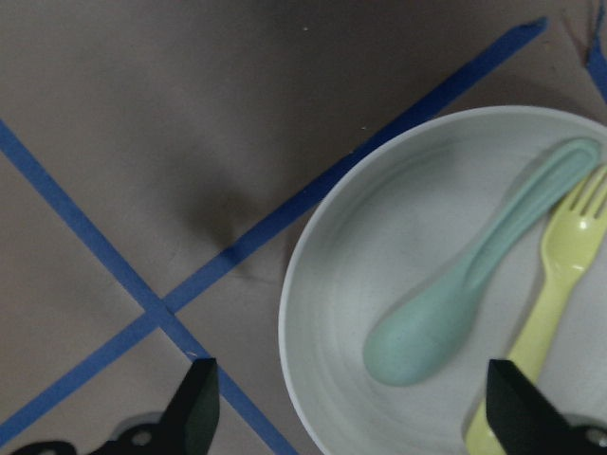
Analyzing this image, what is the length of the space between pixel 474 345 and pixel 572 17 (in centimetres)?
16.3

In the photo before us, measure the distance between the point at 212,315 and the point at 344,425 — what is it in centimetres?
8.6

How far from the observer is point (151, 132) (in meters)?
0.200

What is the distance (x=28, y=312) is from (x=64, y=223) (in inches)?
1.94

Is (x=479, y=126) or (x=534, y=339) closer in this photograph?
(x=479, y=126)

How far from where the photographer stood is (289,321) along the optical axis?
7.89 inches

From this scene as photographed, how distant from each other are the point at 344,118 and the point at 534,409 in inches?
5.42

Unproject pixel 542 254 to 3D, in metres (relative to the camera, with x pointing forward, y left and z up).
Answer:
(0.208, -0.112, -0.013)

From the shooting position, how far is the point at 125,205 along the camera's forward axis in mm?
206

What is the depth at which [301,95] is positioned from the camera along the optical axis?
0.200 metres

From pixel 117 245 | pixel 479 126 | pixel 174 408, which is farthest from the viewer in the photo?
pixel 117 245

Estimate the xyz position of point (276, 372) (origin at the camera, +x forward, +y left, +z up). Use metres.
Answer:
(0.227, 0.016, -0.075)

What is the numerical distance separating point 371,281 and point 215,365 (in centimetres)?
9.6

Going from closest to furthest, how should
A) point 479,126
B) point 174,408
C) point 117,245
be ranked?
point 174,408
point 479,126
point 117,245

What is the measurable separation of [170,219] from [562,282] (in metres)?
0.188

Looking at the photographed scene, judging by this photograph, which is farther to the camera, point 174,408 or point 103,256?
point 103,256

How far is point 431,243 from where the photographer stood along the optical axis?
21.5cm

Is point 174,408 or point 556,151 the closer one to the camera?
point 174,408

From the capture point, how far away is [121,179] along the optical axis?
0.667ft

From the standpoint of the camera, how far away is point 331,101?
201mm

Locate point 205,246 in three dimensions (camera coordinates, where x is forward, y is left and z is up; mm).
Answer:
(211, 49, -10)

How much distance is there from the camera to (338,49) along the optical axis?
0.196m

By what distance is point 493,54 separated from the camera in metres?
0.199
